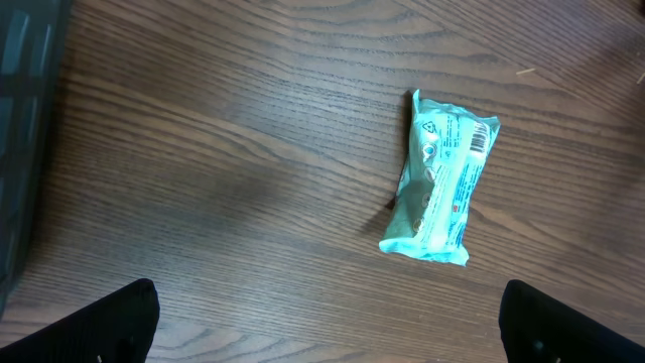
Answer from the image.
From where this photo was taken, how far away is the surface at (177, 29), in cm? 21.0 cm
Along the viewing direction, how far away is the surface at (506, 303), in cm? 9.0 cm
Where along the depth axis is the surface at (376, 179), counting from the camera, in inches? 10.4 in
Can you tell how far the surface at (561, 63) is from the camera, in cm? 28.2 cm
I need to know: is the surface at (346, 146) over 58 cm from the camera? no
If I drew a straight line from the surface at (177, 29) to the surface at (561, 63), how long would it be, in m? 0.310 m
